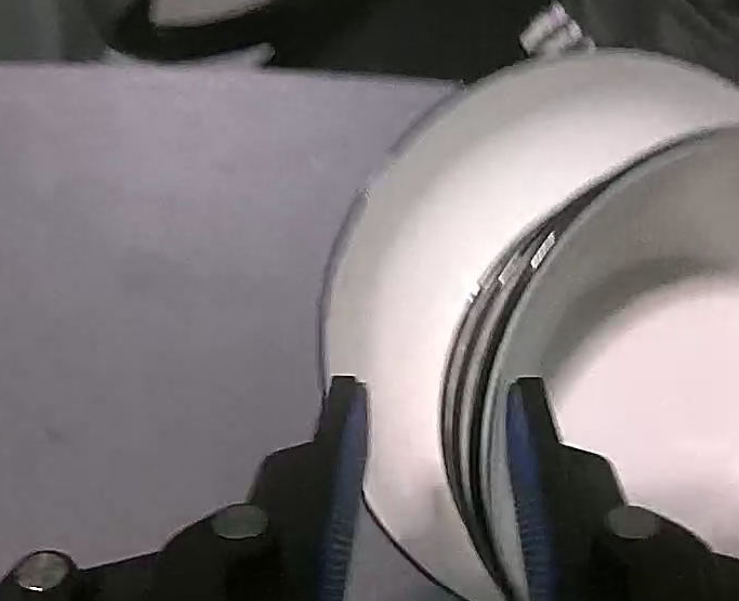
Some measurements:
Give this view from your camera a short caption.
Gripper fingers reaching toward stacked round dishes.
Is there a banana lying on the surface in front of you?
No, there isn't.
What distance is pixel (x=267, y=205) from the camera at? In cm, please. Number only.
22.0
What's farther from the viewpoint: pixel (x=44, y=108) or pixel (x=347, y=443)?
pixel (x=44, y=108)
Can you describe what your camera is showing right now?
A black gripper with blue-lined fingers is positioned over a white plate and a stack of pale round dishes on a grey surface.
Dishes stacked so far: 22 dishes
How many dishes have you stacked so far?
22 dishes
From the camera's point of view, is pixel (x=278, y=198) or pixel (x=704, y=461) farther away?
pixel (x=278, y=198)
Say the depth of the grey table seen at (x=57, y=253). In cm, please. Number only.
22.0
